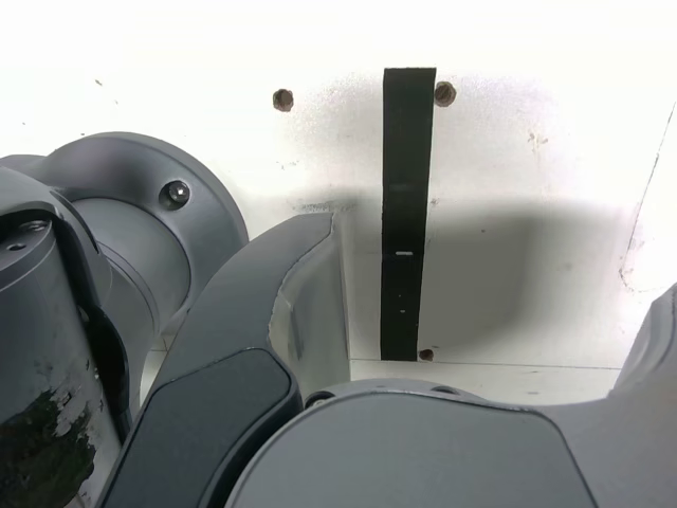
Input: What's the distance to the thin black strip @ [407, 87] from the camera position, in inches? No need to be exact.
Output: 6 in
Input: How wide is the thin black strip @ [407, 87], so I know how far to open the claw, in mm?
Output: 19 mm
